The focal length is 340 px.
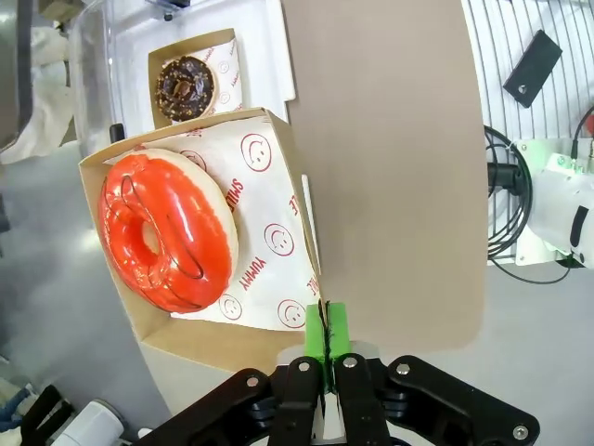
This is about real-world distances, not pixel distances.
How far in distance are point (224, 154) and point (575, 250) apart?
48.1 centimetres

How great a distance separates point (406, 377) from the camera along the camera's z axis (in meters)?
0.098

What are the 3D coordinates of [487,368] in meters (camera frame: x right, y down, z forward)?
(0.581, 0.427, 0.848)

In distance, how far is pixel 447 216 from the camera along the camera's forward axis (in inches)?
16.91

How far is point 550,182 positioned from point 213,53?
0.560 metres

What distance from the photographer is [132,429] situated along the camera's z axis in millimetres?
2216

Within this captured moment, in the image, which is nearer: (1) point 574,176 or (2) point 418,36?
(2) point 418,36

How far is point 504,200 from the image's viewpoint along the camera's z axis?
509 mm

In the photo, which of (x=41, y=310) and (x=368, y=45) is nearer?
(x=368, y=45)

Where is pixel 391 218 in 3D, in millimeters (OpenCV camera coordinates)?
(129, -12, 448)

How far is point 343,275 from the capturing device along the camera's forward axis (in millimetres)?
487

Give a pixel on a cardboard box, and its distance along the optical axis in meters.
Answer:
(279, 269), 0.179 meters

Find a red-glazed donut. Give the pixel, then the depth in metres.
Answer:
(168, 228), 0.147 metres

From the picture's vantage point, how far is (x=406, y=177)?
0.427 meters

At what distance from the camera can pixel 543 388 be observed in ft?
2.805

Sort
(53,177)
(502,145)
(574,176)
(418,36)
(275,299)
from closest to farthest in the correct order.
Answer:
(275,299) < (418,36) < (574,176) < (502,145) < (53,177)

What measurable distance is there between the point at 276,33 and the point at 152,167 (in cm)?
32.3

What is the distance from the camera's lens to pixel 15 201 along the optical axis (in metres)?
1.776

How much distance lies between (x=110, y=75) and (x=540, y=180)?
29.13 inches
